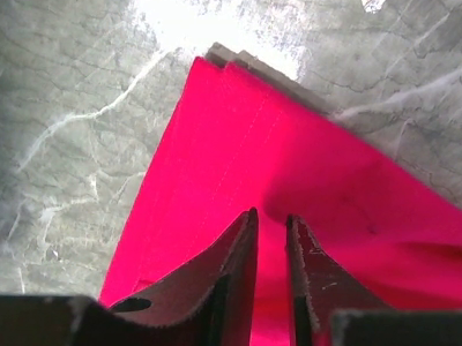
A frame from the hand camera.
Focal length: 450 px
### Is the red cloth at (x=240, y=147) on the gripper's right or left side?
Left.

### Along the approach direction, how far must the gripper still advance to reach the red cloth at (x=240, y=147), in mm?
24 millimetres.

